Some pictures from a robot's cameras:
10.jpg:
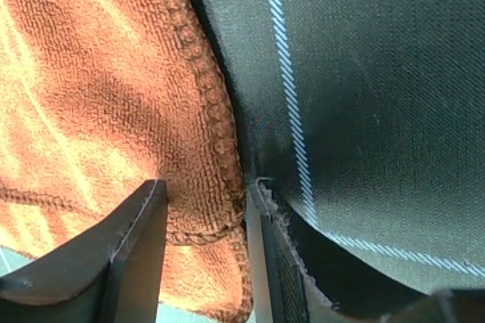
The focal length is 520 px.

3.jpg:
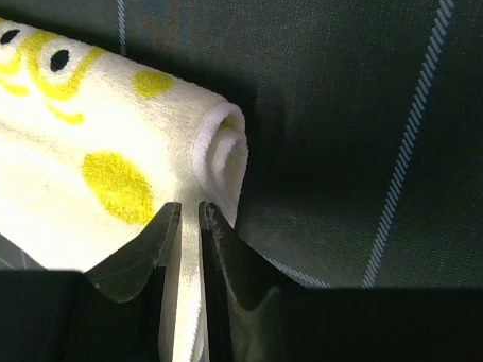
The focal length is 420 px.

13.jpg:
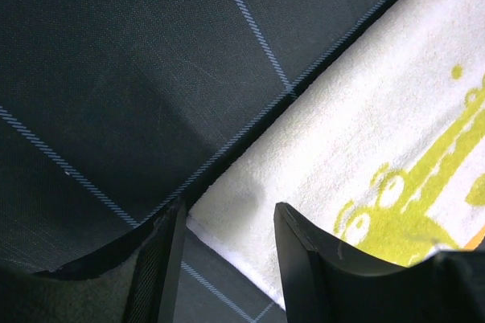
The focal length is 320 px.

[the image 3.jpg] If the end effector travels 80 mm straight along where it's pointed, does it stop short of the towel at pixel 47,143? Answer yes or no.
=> No
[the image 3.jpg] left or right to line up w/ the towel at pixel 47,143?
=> Horizontally, the towel at pixel 47,143 is offset from the gripper to the left.
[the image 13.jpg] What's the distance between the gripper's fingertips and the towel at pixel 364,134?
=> The towel at pixel 364,134 lies roughly 100 mm from the fingertips.
